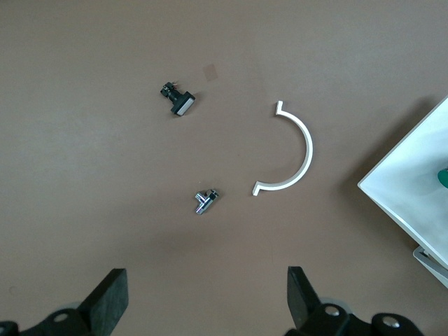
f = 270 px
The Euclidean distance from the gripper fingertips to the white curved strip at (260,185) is 39.7cm.
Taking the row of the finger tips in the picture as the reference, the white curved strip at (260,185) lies above it.
